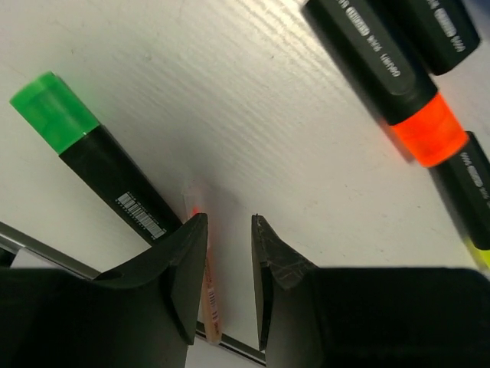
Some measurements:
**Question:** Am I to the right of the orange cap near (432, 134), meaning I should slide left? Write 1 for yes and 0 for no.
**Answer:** 0

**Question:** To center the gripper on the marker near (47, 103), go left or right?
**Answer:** left

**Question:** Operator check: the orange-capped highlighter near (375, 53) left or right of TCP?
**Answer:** right

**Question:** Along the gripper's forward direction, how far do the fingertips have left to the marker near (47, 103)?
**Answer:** about 3.8 cm

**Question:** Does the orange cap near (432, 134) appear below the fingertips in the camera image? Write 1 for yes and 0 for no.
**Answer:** 0

